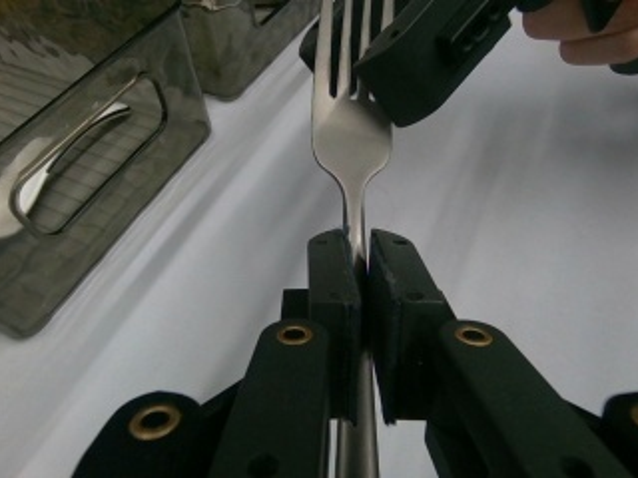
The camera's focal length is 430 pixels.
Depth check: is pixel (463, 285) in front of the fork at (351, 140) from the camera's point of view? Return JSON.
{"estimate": false}
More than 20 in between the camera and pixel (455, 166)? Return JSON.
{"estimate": false}
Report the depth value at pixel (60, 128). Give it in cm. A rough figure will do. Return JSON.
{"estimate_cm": 16}
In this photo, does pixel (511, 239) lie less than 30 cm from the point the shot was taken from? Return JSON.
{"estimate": true}
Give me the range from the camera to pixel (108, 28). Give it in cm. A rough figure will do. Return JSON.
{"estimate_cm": 24}
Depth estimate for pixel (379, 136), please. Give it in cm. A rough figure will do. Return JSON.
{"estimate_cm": 12}
